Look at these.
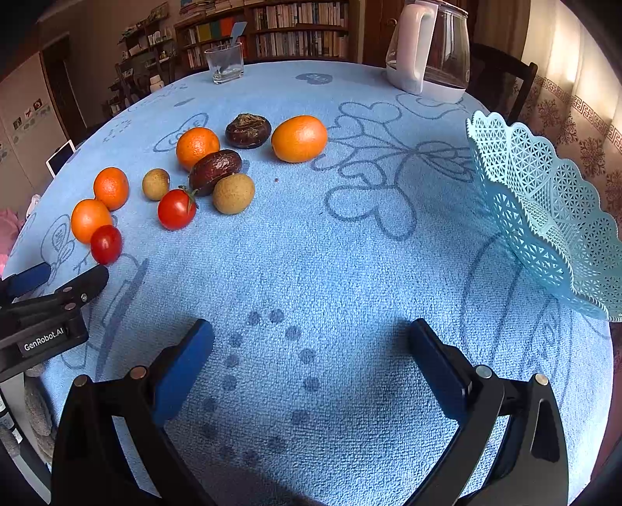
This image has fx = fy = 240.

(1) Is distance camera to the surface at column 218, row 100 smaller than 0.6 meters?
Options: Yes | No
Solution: Yes
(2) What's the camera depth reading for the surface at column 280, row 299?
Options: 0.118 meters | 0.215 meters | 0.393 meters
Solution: 0.118 meters
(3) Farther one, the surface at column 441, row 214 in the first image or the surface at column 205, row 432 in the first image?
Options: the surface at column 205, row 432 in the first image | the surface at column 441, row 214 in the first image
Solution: the surface at column 441, row 214 in the first image
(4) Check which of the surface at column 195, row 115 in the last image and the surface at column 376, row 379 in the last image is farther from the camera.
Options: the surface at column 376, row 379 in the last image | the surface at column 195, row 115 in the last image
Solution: the surface at column 195, row 115 in the last image
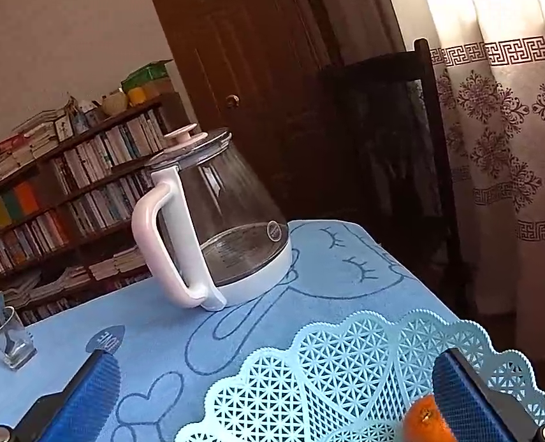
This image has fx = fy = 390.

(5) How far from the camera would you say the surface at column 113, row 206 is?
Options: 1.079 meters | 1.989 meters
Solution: 1.989 meters
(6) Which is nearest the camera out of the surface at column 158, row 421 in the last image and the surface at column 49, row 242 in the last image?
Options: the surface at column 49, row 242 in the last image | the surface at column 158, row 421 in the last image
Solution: the surface at column 158, row 421 in the last image
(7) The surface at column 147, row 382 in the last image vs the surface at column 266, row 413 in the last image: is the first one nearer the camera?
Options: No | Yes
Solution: No
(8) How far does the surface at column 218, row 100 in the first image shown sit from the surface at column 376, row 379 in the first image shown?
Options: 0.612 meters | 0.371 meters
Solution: 0.371 meters
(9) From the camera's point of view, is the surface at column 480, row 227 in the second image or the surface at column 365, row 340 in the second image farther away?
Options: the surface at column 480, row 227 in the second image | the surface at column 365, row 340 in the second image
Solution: the surface at column 480, row 227 in the second image
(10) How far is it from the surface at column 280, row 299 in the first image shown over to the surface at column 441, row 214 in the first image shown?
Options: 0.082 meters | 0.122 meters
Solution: 0.122 meters
